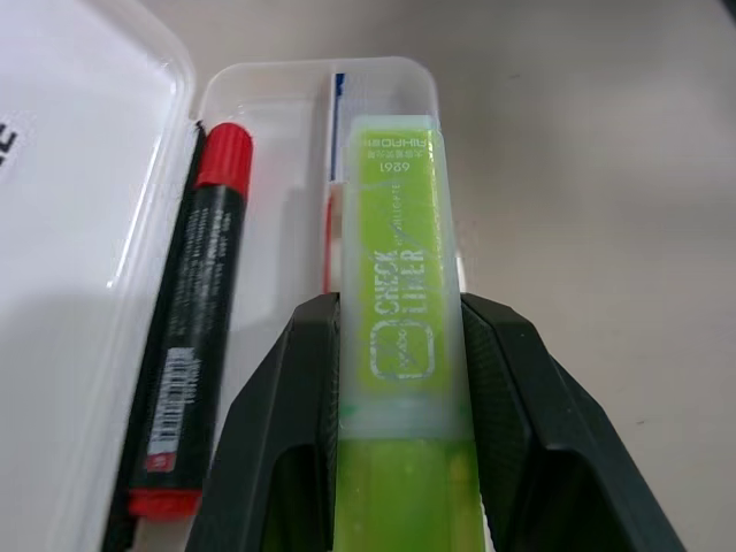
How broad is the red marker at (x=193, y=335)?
~0.6in
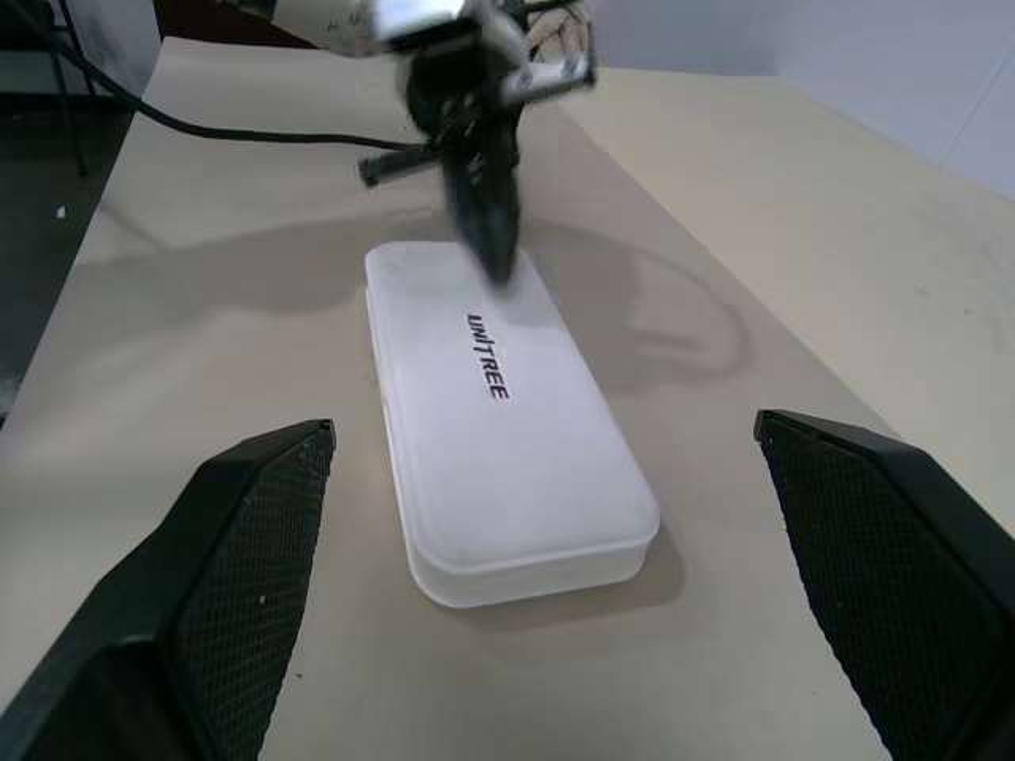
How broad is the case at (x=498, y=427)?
~3.3in
